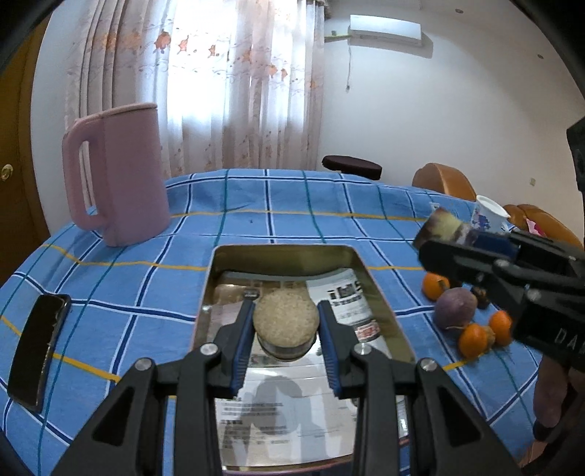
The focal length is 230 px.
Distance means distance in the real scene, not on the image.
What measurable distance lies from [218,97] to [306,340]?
1.373m

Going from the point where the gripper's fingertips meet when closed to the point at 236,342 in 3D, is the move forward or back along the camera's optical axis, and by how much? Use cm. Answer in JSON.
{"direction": "back", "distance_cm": 4.8}

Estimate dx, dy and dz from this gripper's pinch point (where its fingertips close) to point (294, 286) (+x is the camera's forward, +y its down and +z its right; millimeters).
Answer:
(113, 5, 10)

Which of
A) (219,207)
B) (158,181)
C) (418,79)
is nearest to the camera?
(158,181)

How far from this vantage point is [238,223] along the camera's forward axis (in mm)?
361

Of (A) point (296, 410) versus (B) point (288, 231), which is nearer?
(A) point (296, 410)

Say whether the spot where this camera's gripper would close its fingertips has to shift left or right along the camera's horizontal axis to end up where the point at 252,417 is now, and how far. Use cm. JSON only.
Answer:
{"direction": "left", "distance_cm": 2.3}

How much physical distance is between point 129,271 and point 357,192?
0.417 metres

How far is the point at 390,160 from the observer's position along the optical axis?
7.189 feet

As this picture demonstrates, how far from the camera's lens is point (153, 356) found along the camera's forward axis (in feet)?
0.493

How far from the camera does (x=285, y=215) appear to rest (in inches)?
15.31

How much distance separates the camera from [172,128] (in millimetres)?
857

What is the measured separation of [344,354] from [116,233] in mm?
350

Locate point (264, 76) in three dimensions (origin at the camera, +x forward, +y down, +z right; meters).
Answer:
(1.218, -1.224, -0.149)

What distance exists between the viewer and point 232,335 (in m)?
0.088

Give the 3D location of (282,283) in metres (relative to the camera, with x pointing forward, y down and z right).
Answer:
(0.244, 0.037, -0.004)

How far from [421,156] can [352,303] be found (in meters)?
2.556

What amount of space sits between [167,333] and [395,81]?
277.9 cm

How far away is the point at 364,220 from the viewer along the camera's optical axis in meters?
0.401

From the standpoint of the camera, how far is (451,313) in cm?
17.3

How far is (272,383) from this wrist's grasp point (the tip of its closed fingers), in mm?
69

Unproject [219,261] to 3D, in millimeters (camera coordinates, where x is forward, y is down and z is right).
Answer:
(226, 11, -70)

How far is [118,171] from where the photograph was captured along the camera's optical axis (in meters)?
0.237

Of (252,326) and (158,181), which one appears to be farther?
(158,181)

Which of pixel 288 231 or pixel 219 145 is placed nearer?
pixel 288 231

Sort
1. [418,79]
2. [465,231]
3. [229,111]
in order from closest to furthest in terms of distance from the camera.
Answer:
1. [465,231]
2. [229,111]
3. [418,79]

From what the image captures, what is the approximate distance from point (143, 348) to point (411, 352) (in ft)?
0.707
